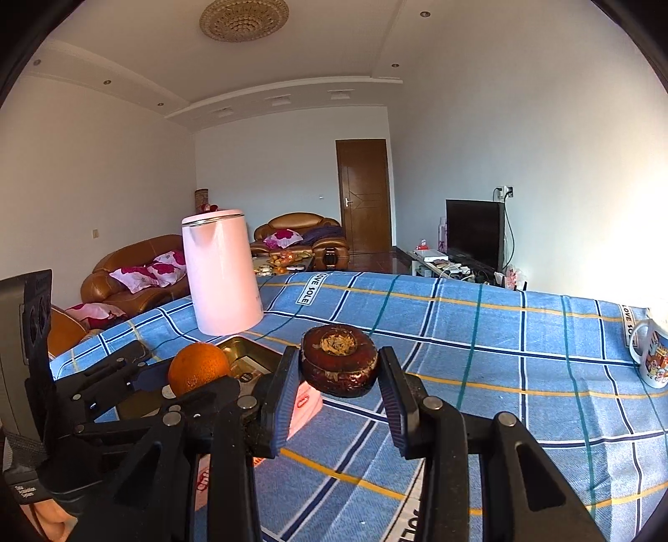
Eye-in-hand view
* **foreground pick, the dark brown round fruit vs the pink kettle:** The dark brown round fruit.
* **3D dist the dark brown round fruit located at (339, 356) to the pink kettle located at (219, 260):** 14 inches.
